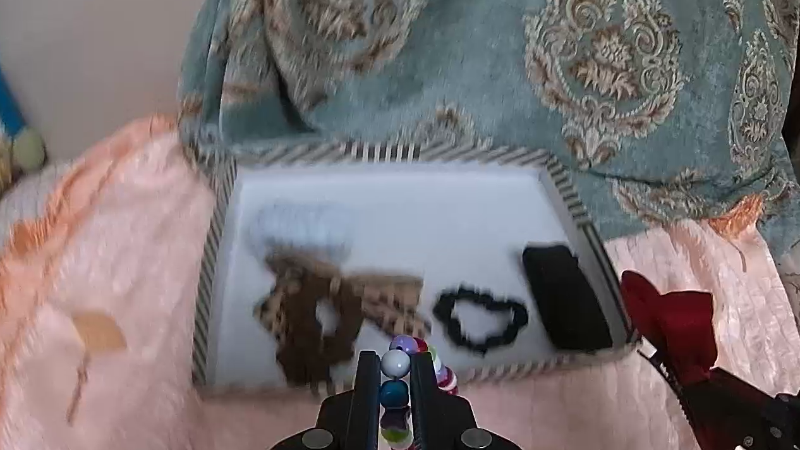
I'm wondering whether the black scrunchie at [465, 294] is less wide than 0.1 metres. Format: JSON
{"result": true}
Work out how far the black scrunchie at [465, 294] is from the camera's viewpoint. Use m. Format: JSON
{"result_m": 0.305}
